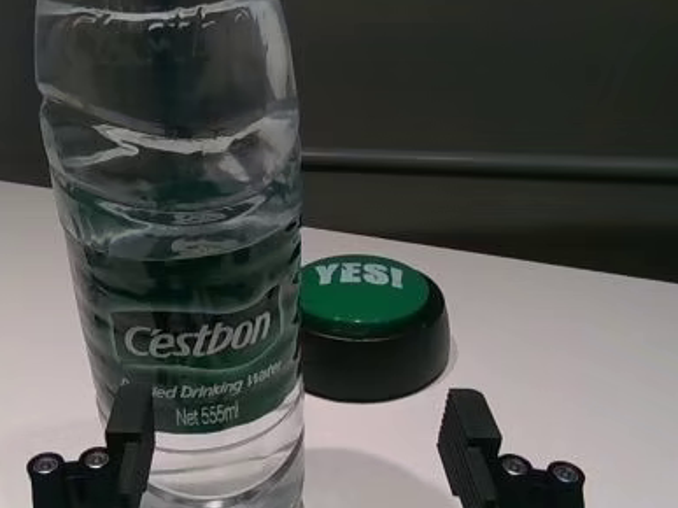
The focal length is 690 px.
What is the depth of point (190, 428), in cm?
19.0
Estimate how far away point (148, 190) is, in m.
0.153
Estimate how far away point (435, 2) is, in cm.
77.3
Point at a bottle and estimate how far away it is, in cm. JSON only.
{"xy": [162, 34], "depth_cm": 13.8}
